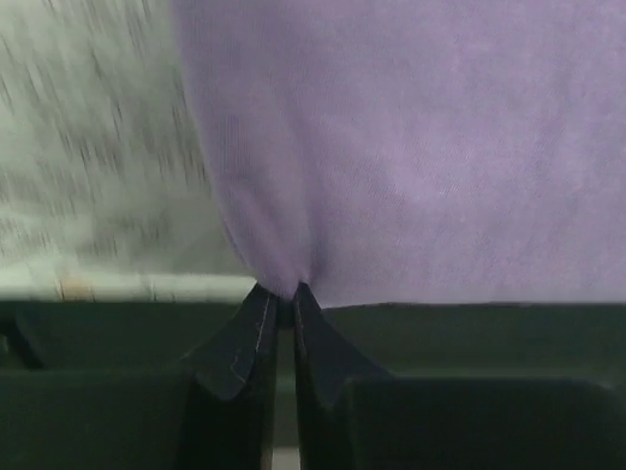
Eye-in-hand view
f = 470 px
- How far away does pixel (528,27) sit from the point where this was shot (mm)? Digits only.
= 106
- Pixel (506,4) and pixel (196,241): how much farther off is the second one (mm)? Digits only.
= 44
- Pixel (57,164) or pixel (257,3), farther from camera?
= pixel (57,164)
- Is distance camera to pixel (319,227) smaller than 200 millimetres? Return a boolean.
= True
